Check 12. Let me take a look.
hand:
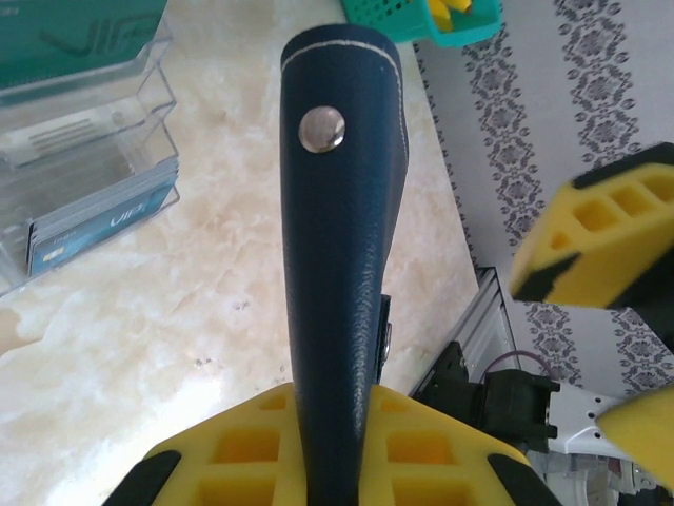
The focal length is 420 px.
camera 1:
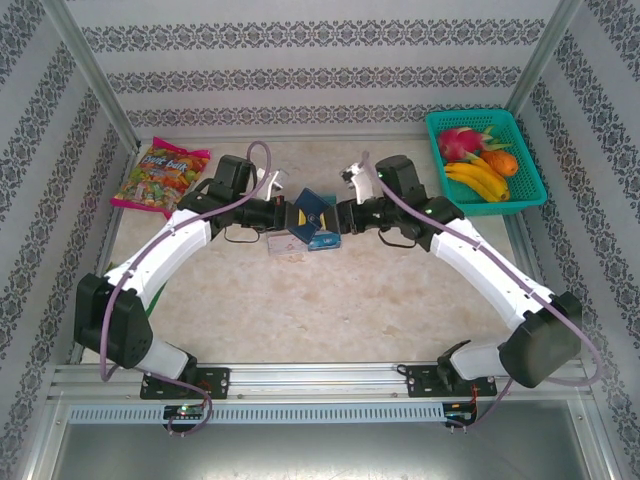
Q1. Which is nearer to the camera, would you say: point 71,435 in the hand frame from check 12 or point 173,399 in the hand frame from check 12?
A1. point 71,435 in the hand frame from check 12

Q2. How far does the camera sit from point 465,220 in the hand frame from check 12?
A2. about 75.1 cm

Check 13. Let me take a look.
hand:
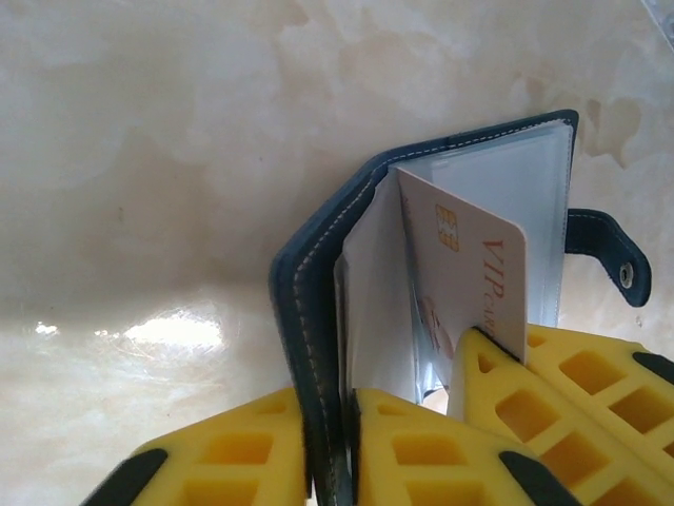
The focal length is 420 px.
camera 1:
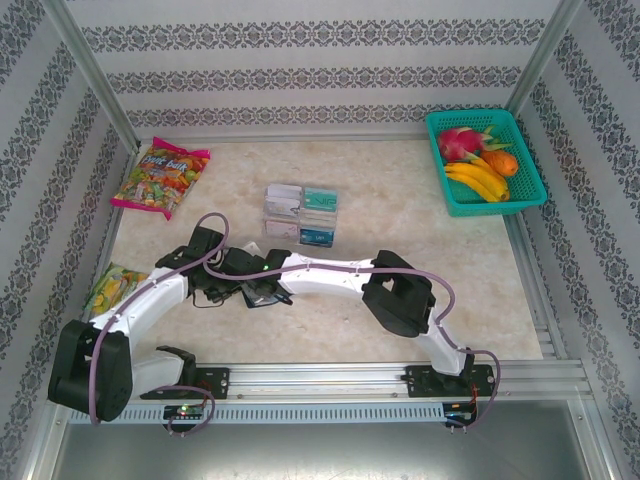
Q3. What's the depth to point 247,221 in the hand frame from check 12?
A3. about 34.7 cm

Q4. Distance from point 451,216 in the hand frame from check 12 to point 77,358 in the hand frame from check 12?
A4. about 53.7 cm

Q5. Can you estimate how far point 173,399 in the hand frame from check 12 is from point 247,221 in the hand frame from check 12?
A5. about 14.7 cm

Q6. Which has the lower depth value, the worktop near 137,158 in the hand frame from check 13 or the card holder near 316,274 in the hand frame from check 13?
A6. the card holder

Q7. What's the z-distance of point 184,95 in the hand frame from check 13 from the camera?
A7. about 9.9 cm

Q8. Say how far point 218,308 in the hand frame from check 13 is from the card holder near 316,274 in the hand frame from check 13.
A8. about 5.8 cm

